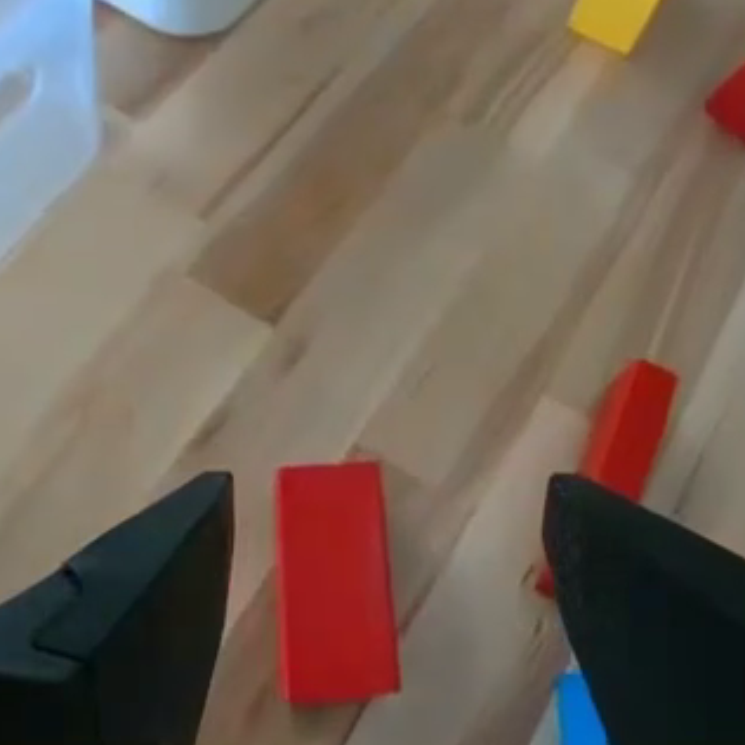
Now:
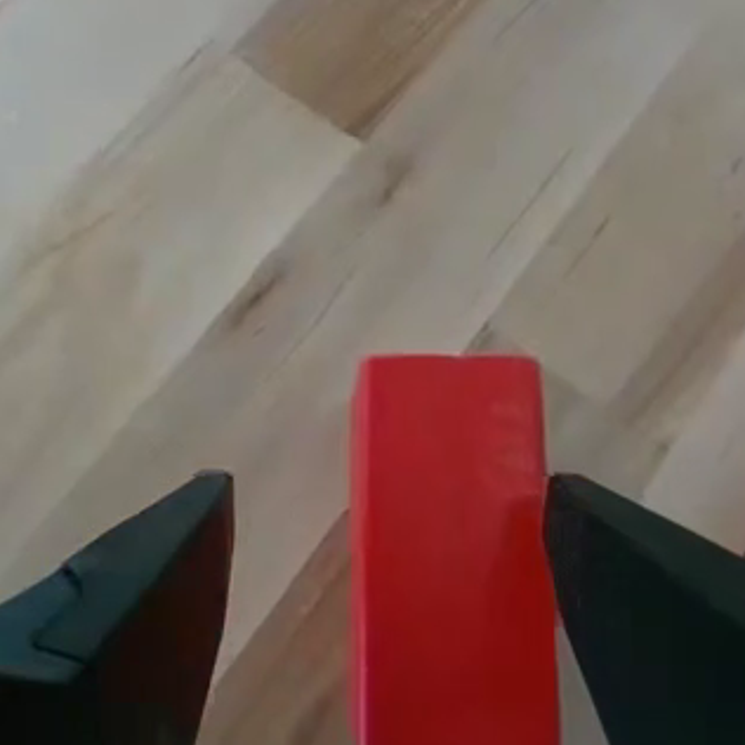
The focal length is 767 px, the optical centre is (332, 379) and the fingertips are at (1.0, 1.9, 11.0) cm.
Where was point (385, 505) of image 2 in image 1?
[295, 561]
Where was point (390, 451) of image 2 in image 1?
[296, 524]
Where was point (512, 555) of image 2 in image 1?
[370, 586]
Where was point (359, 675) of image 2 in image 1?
[282, 663]
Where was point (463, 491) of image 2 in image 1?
[340, 549]
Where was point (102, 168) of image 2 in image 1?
[106, 351]
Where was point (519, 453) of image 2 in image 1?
[370, 522]
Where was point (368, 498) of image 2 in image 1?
[285, 557]
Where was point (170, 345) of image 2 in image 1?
[156, 465]
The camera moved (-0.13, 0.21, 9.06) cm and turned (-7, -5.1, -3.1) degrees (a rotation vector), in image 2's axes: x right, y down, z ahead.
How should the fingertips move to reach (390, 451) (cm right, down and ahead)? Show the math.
Same point in image 1: (296, 524)
Lens distortion: small
Corrected for the turn = (296, 524) rotated by (7, 5.1, 3.1) degrees = (359, 428)
Shift in x = 359 − 390 = -31 px
Pixels from centre = 359 − 332 = 27 px
Depth = (focal length × move right − pixels from centre × move ahead) / shift = (767 × (-0.13) − 27 × 9.06) / (-31) = (-99.71 − 244.62) / (-31) = -344.33 / (-31) = 11.1 cm
Right of the camera = (x − centre x) × depth / focal length = (390 − 332) × 11.1 / 767 = 0.8 cm
Down from the camera = (y − centre y) × depth / focal length = (451 − 379) × 11.1 / 767 = 1.0 cm
Offset = (right, down, depth) − fingertips = (0.8, 1.0, 11.1) − (1.0, 1.9, 11.0) = (-0.2, -0.9, 0.1) cm
Would the fingertips close on that exact spot? yes
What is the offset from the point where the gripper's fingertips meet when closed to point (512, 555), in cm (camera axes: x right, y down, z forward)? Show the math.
Same point in image 1: (370, 586)
Lens distortion: small
Corrected for the turn = (370, 586) rotated by (7, 5.1, 3.1) degrees = (429, 493)
Shift in x = 429 − 512 = -83 px
Pixels from centre = 429 − 332 = 97 px
Depth = (focal length × move right − pixels from centre × move ahead) / shift = (767 × (-0.13) − 97 × 9.06) / (-83) = (-99.71 − 878.82) / (-83) = -978.53 / (-83) = 11.8 cm
Right of the camera = (x − centre x) × depth / focal length = (512 − 332) × 11.8 / 767 = 2.8 cm
Down from the camera = (y − centre y) × depth / focal length = (555 − 379) × 11.8 / 767 = 2.7 cm
Offset = (right, down, depth) − fingertips = (2.8, 2.7, 11.8) − (1.0, 1.9, 11.0) = (1.8, 0.8, 0.8) cm
Would the fingertips close on that exact spot? maybe
